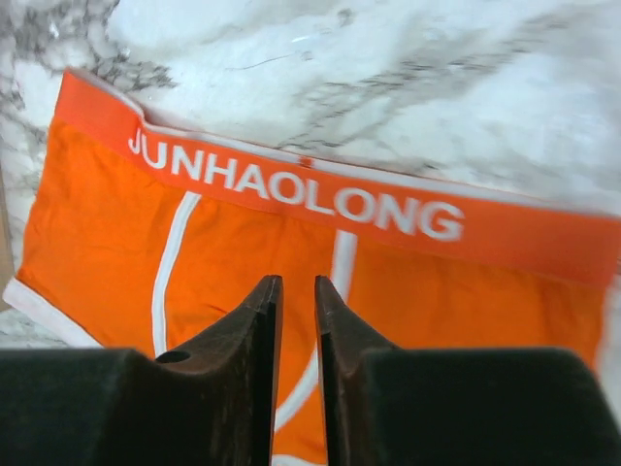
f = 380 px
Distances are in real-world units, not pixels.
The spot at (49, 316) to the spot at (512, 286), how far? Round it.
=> Roughly 13 inches.
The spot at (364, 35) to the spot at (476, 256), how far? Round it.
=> Roughly 5 inches.
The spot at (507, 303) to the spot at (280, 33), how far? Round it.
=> Roughly 7 inches.
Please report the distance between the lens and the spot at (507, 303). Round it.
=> Roughly 7 inches.
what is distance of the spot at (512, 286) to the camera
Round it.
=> Roughly 7 inches.
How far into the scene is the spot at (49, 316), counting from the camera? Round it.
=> Roughly 12 inches.
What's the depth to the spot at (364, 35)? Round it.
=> Roughly 7 inches.
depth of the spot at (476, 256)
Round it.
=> Roughly 7 inches.
